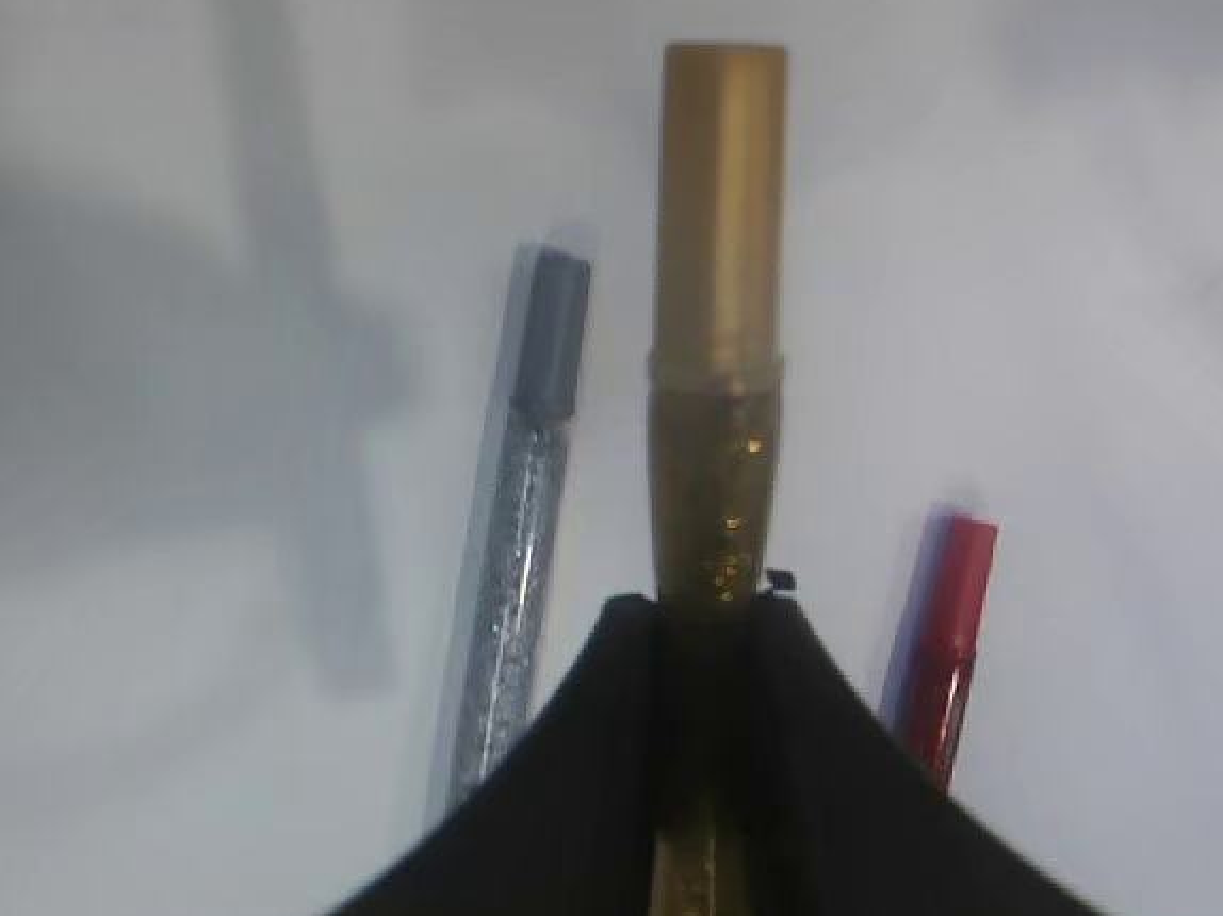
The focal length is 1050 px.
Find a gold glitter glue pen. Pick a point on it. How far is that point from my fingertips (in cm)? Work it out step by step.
Where the fingertips would meet: pixel (703, 671), depth ≈ 12.0 cm
Gold glitter glue pen: pixel (716, 361), depth ≈ 10.1 cm
Ahead = object depth - fingertip depth = 10.1 - 12.0 = -1.9 cm
Right of the fingertips ≈ 0.1 cm
Down from the fingertips ≈ -3.5 cm
Distance = √(ahead² + right² + down²) = √((-1.9)² + 0.1² + (-3.5)²) = 4.0 cm
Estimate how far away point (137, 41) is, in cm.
19.3
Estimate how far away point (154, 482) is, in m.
0.200
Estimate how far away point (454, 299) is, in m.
0.215
